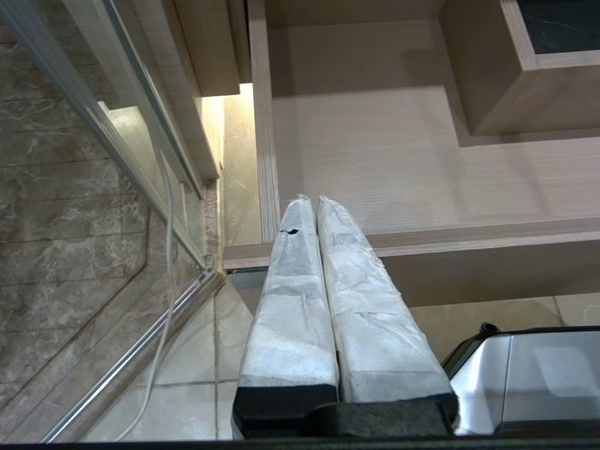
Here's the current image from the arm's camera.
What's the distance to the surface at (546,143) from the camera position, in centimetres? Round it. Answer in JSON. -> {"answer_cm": 51}
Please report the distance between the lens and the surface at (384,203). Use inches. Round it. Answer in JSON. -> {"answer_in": 19}
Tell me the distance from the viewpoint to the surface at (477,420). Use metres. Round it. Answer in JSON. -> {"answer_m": 0.43}
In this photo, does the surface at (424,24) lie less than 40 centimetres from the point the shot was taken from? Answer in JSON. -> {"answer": false}
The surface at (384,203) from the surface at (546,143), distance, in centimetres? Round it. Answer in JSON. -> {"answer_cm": 23}
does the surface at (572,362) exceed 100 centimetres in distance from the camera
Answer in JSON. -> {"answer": false}
